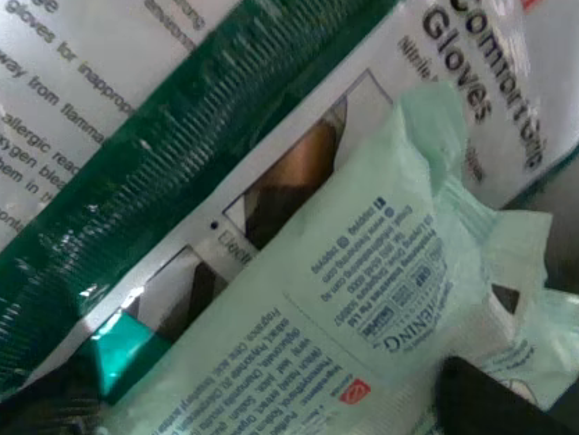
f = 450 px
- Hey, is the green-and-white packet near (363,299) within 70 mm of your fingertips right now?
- yes
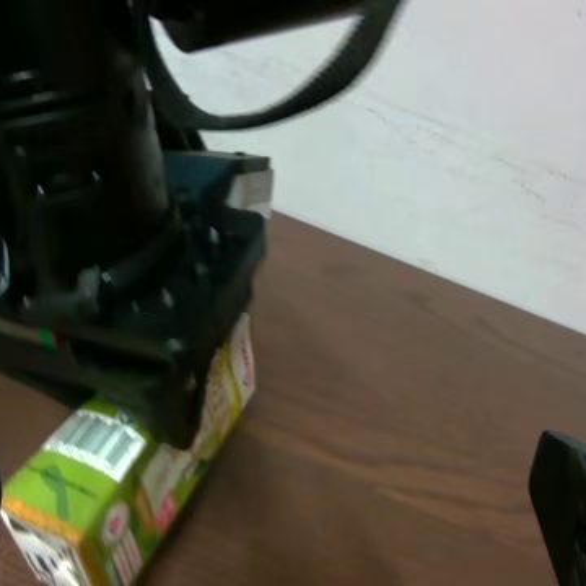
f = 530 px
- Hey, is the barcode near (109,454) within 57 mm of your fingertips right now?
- no
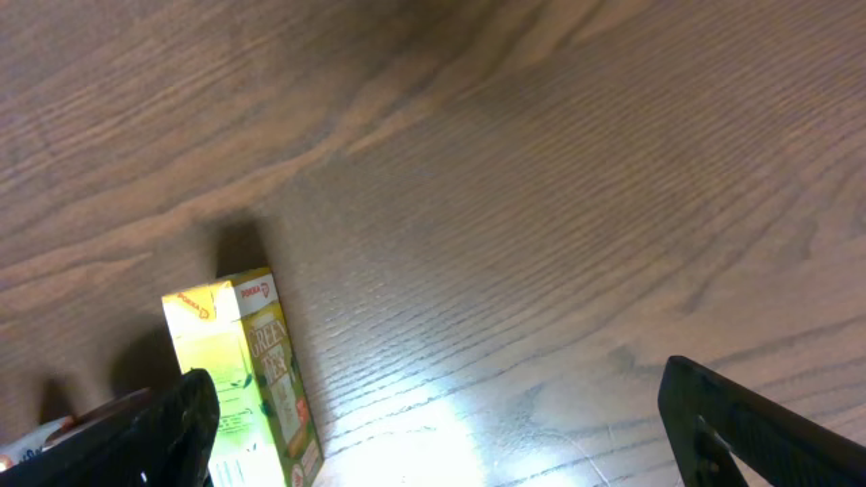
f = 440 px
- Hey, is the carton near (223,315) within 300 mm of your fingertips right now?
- yes
